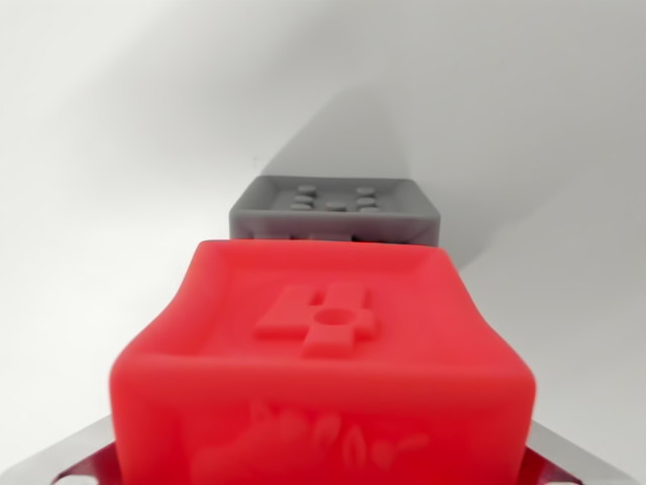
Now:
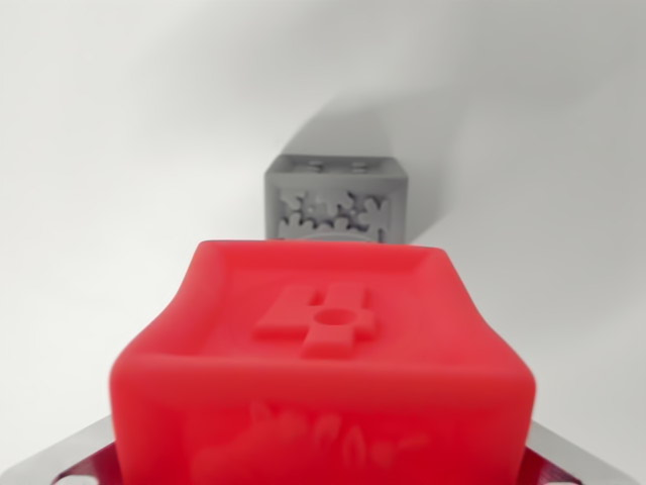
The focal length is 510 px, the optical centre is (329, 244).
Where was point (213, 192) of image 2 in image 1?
[173, 225]
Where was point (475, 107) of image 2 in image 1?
[522, 112]
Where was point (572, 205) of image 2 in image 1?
out of view
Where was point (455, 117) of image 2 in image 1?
[494, 126]
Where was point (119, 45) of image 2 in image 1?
[42, 32]
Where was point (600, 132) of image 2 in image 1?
out of view
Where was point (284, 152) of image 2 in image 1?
[265, 172]
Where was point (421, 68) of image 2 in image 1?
[449, 60]
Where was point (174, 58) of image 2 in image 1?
[115, 48]
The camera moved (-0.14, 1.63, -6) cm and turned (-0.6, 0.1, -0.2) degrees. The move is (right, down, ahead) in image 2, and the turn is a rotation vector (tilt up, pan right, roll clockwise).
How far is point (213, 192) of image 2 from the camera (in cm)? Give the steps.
In image 1: (173, 225)
Lens distortion: small
Without the rotation = (173, 225) rotated by (0.6, -0.1, 0.2) degrees = (172, 219)
Shift in x = 172 - 213 = -41 px
Pixels from centre = 172 - 329 = -157 px
Depth = (focal length * move right - pixels from centre * move ahead) / shift = (510 * (-0.14) - (-157) * (-6)) / (-41) = (-71.4 - 942) / (-41) = -1013.4 / (-41) = 24.7 cm
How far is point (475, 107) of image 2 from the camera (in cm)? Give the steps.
In image 1: (522, 112)
Lens distortion: small
Without the rotation = (522, 112) rotated by (0.6, -0.1, 0.2) degrees = (522, 107)
Shift in x = 522 - 475 = 47 px
Pixels from centre = 522 - 329 = 193 px
Depth = (focal length * move right - pixels from centre * move ahead) / shift = (510 * (-0.14) - 193 * (-6)) / 47 = (-71.4 - (-1158)) / 47 = 1086.6 / 47 = 23.1 cm
